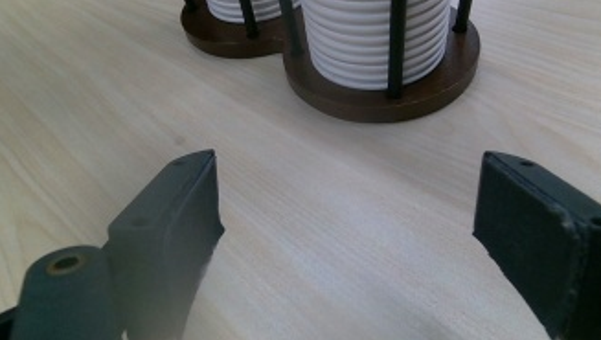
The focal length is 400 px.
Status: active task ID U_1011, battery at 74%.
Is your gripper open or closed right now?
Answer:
It is open.
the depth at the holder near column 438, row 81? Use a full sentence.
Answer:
Looking through the camera, the holder near column 438, row 81 is about 7.5 in away.
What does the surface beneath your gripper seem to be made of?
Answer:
Light wood or wood-look laminate
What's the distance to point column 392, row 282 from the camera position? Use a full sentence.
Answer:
The scene depth at point column 392, row 282 is 5.8 in.
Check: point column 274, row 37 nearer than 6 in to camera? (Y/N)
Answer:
N
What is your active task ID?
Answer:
My active task ID is U_1011.
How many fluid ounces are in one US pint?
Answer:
There are 16 US fluid ounces in one US pint.
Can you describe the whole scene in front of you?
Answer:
I see a pale surface with a wood-grain pattern, with my two dark gripper fingers reaching in from the left and right. Beyond them, near the top of the view, stacks of white, ridged round items stand on dark brown rounded bases with dark upright posts.
